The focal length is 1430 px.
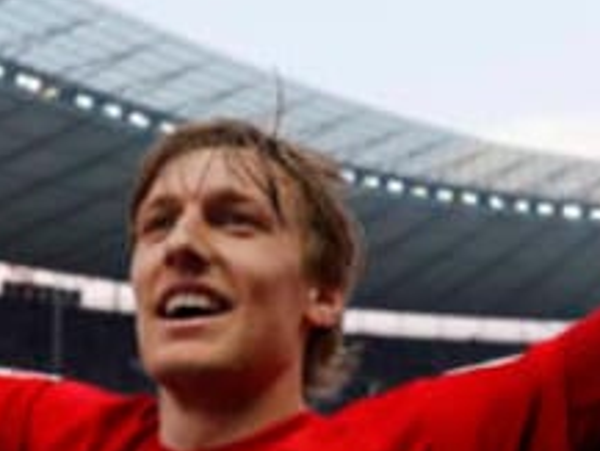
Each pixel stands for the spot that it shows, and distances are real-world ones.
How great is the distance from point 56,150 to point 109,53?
11.3 feet

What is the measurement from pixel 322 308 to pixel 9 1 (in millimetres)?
37025

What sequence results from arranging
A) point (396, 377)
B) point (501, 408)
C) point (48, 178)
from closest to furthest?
point (501, 408) < point (48, 178) < point (396, 377)

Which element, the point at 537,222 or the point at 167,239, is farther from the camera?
the point at 537,222

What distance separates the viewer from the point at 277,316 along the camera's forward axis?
2.09m

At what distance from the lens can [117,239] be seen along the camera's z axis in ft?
162

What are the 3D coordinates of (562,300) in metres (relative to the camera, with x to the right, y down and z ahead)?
(10.96, 3.12, 59.44)

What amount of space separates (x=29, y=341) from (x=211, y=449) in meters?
54.5

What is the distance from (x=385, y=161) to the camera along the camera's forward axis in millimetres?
48881

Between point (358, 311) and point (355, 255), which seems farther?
point (358, 311)

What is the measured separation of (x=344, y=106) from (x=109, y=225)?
360 inches

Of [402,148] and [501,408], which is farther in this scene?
[402,148]

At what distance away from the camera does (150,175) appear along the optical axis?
2.25 meters

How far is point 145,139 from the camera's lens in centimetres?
4209

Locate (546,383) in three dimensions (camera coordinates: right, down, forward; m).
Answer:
(0.31, 0.20, 1.81)

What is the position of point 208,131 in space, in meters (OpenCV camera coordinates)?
(-0.14, -0.14, 2.22)

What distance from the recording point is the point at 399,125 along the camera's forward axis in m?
48.0

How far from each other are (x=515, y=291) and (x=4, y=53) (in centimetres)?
2661

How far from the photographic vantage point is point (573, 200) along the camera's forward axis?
50406mm

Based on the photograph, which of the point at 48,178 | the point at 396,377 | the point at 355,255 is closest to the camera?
the point at 355,255

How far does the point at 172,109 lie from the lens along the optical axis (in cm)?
4388

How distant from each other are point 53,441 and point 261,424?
0.37m

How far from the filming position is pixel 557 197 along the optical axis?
5036 cm
